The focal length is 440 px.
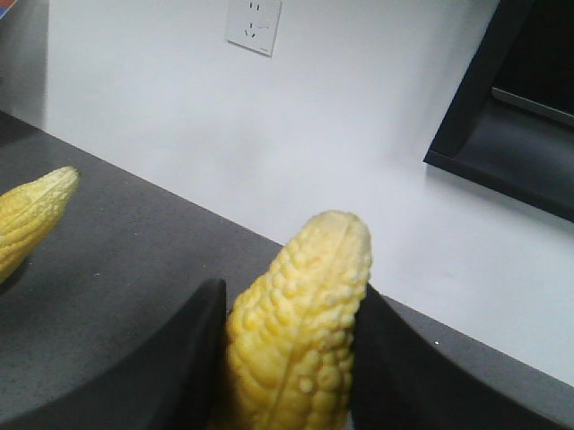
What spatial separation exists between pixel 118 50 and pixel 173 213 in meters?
0.33

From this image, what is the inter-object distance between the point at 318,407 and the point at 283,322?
0.76 inches

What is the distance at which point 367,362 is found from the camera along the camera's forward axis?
91 mm

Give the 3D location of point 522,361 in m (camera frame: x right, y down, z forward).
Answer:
(0.419, 0.291, 0.810)

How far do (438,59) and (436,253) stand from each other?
33.0 centimetres

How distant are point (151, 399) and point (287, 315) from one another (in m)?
0.04

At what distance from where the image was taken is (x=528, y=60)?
0.56 metres

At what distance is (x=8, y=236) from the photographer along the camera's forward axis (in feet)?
1.05

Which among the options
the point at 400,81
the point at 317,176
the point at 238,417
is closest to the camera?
the point at 238,417

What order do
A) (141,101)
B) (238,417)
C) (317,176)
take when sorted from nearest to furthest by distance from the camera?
(238,417) → (317,176) → (141,101)

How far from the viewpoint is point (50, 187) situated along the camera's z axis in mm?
333

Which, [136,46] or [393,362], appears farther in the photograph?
[136,46]

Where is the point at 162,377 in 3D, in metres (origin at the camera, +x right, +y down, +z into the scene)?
(-0.019, 0.027, 0.069)

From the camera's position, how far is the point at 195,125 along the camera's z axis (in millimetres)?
869

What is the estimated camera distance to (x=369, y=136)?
2.426ft

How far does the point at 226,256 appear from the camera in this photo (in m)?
0.84

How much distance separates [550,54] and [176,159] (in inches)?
26.59

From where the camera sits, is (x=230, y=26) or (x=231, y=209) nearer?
(x=230, y=26)

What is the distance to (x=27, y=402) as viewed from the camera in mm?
549

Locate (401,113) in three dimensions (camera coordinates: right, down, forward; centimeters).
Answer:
(17.6, -13.7, 70.3)

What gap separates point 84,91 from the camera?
945 mm

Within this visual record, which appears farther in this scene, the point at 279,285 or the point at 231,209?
the point at 231,209

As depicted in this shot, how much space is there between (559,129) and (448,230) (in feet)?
0.77
